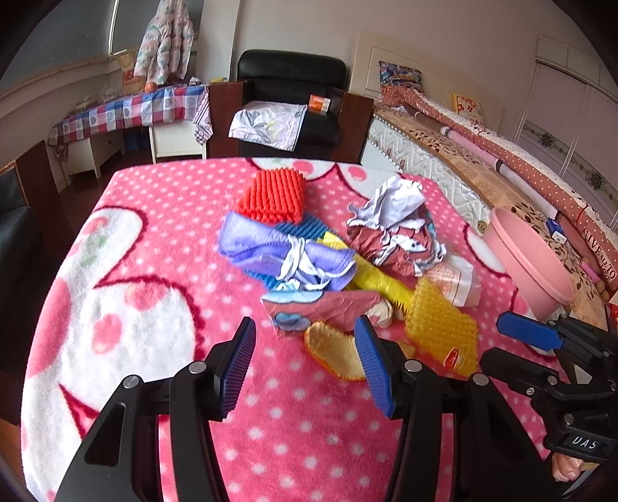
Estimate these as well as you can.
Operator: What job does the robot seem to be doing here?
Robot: Probably picking up or sorting the crumpled items
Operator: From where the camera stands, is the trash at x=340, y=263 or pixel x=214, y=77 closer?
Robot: The trash at x=340, y=263
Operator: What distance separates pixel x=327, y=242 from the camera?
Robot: 0.180 meters
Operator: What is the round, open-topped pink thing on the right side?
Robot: A plastic basin or tub
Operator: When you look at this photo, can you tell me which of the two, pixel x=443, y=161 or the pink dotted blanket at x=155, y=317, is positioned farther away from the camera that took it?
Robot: Pixel x=443, y=161
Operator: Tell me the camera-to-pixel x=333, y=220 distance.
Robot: 0.249 meters
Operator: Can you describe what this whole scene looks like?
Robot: A pile of crumpled, colorful cloths or wrappers sits on a surface covered with a pink and white polka-dot cover, with black gripper fingers with blue pads in front. Behind it are a black armchair with wooden sides, a bed with patterned bedding, and a table with a checkered cloth.
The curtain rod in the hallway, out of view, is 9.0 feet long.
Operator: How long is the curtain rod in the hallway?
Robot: 9.0 feet
